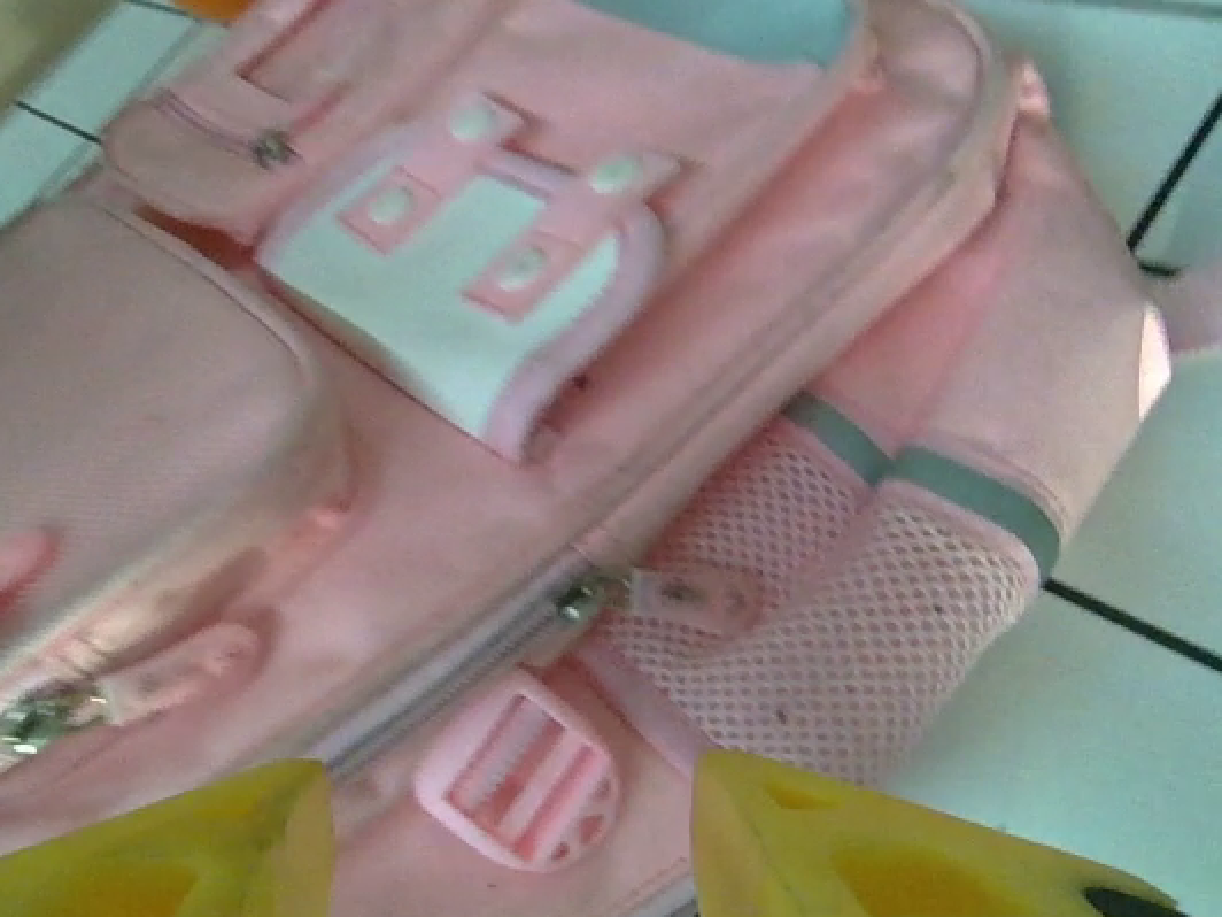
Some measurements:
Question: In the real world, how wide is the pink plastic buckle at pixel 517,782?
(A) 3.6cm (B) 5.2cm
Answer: A

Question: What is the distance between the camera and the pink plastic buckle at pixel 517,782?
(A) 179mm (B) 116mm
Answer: A

